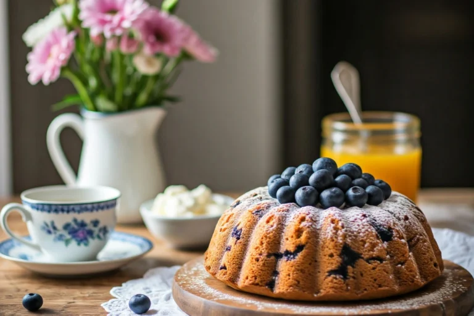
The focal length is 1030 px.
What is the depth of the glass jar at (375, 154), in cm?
119.7
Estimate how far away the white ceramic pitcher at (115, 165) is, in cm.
116.6
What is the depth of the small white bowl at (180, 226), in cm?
104.8
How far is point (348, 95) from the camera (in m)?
1.233
